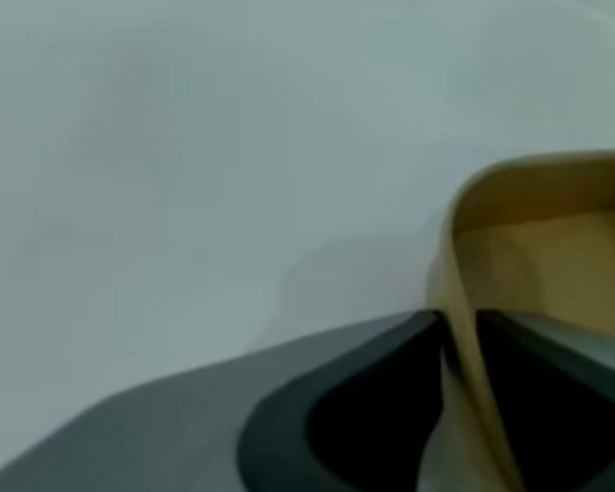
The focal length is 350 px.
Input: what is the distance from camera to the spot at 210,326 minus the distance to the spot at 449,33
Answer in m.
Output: -0.079 m.
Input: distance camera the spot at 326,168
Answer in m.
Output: 0.156 m.
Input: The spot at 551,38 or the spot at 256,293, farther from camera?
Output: The spot at 551,38.
